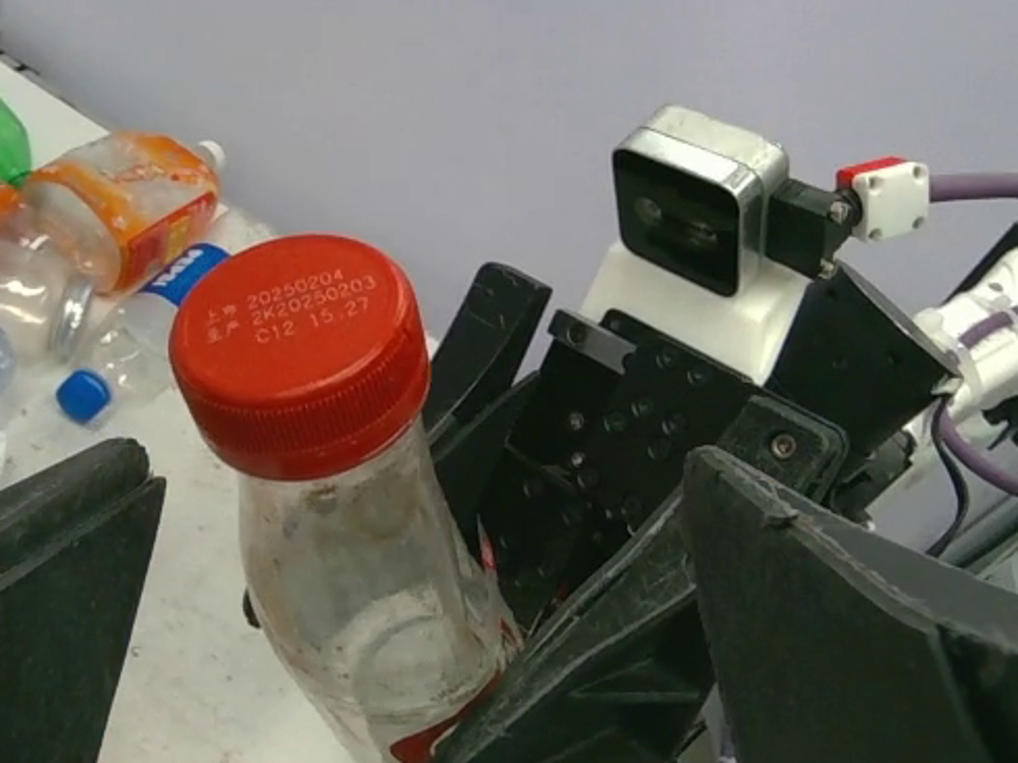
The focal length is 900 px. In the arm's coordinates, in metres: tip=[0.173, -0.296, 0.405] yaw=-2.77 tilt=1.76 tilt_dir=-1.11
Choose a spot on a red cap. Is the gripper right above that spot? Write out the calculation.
Red cap: pixel (300, 348)
Going straight down, the gripper lands at: (405, 472)
Offset right in the picture ≈ -0.025 m
Offset up in the picture ≈ -0.001 m
Picture right, in the arm's axes = (cos(yaw), sin(yaw)) = (cos(-2.77), sin(-2.77)) = (-0.932, -0.363)
Picture up, in the arm's axes = (-sin(yaw), cos(yaw)) = (0.363, -0.932)
Move = offset right · picture right + offset up · picture up = -0.025 · (-0.932, -0.363) + (-0.001) · (0.363, -0.932) = (0.023, 0.010) m
Target = tip + move = (0.173, -0.296) + (0.023, 0.010) = (0.196, -0.286) m
Length of the move = √(0.023² + 0.010²) = 0.025 m
Lined up (within 0.02 m)? 0.025 ≥ 0.02, so no
